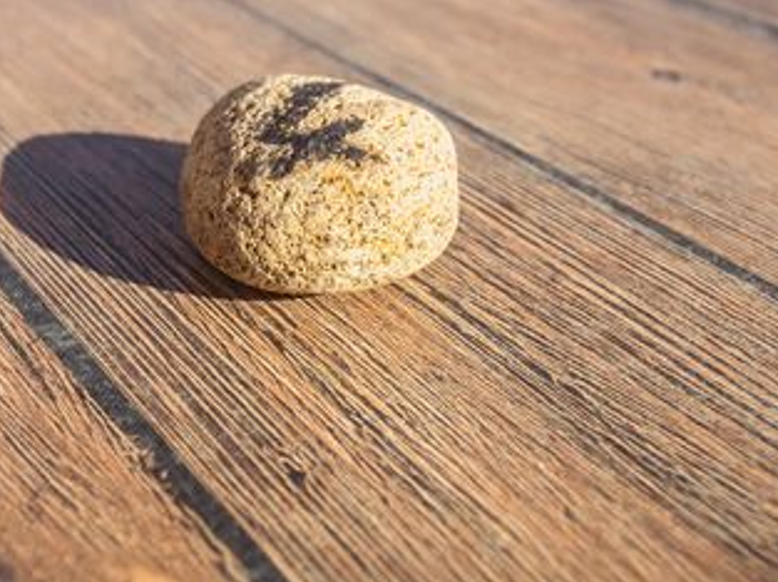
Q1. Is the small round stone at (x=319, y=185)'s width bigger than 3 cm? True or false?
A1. True.

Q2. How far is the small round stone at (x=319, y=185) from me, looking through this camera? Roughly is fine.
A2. Around 14 in.

